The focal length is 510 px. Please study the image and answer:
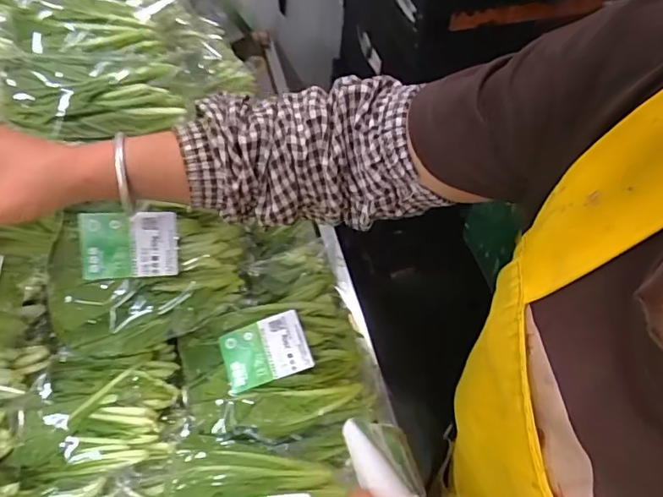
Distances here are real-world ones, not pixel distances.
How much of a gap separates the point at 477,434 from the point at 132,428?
0.998ft

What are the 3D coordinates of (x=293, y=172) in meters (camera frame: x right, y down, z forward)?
(-0.029, -0.057, 0.384)

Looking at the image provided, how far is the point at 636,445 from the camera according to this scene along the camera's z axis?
0.748 ft

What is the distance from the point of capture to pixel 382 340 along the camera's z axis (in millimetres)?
1345

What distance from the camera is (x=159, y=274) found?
46.4 cm

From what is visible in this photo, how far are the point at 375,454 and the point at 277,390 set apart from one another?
16.0cm

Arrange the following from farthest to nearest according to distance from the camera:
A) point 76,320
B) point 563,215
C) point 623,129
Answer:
point 76,320 > point 563,215 > point 623,129

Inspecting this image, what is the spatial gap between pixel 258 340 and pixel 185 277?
0.091 meters

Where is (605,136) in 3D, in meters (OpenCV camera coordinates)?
(0.131, -0.054, 0.242)

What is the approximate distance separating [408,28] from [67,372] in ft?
1.817

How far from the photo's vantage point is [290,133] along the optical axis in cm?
37.8

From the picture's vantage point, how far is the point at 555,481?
25.4cm

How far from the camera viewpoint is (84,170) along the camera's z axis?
35.9 centimetres

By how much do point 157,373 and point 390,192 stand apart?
0.293 metres

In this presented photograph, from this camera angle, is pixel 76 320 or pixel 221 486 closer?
pixel 221 486

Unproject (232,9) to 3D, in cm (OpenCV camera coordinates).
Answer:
(-16.4, -39.7, 84.1)

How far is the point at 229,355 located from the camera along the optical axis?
1.569 feet

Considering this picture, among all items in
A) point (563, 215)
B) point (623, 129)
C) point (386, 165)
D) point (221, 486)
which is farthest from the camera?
point (221, 486)

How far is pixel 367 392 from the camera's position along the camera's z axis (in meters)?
0.508

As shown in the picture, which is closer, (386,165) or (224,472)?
(386,165)

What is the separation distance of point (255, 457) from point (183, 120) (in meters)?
0.339

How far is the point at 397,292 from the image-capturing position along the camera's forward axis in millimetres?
1146

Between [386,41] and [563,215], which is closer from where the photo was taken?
[563,215]
